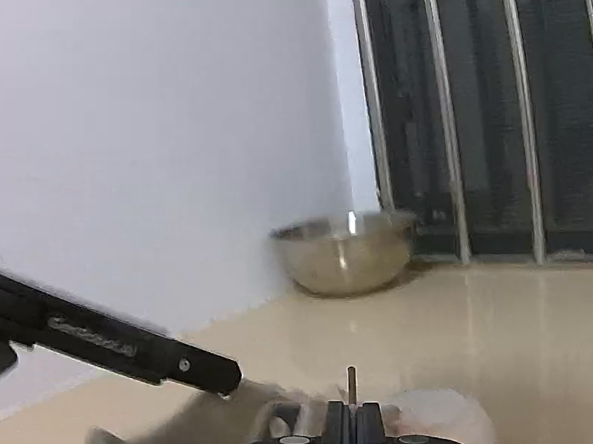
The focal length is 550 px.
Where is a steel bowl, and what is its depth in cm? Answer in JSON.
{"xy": [342, 252], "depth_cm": 78.4}
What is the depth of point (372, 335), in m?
0.64
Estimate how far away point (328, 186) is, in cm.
101.1
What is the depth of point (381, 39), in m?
0.93
